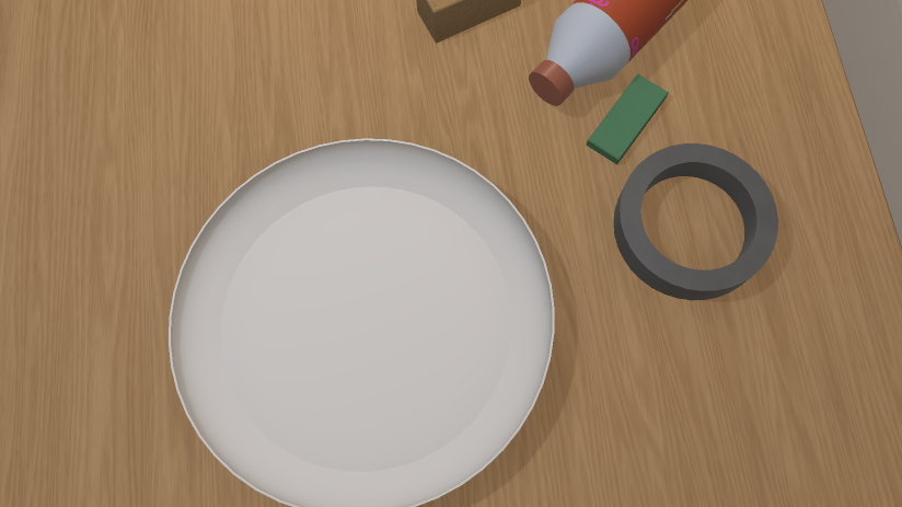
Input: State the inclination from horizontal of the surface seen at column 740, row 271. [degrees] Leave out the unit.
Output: 0
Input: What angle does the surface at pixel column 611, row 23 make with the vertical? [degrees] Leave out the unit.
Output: 72
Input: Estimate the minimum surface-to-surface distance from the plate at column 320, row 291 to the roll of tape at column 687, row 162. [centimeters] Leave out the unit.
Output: 5.7
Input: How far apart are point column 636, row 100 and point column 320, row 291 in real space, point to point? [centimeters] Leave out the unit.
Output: 26.0
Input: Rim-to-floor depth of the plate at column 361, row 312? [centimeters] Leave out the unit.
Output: 2.2
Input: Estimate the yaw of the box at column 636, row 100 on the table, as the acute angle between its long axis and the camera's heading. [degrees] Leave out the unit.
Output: 40
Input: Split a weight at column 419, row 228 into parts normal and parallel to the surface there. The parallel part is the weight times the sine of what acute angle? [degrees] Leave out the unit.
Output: 0
